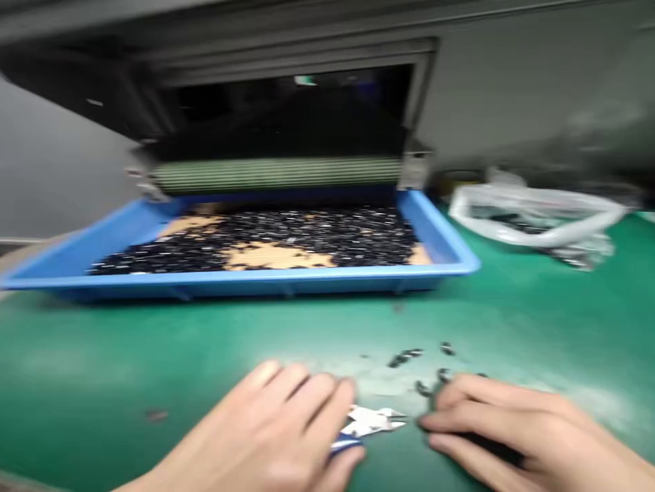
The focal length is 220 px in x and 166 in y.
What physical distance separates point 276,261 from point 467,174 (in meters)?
0.509

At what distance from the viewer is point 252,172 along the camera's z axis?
14.70 inches

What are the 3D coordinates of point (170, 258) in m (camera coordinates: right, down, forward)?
(-0.249, 0.026, 0.345)

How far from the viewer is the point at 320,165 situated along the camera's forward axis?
0.365 m

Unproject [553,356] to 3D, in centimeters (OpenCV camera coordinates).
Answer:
(21.9, 14.2, 21.4)

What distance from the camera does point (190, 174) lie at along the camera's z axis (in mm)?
376

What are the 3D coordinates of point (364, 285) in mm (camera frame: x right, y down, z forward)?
(43, 62, 259)

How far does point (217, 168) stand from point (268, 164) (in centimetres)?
8.7

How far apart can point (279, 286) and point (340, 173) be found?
10.54 inches

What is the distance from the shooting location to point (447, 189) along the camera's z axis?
0.514 meters

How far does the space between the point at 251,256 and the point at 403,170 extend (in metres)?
0.315

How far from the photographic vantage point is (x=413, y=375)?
205 millimetres

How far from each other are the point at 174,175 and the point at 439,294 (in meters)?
0.485

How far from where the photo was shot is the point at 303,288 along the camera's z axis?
26.8 cm

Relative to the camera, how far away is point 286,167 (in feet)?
1.210

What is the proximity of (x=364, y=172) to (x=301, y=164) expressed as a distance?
108 millimetres

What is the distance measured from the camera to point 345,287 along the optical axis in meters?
0.261

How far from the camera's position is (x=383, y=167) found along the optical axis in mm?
366
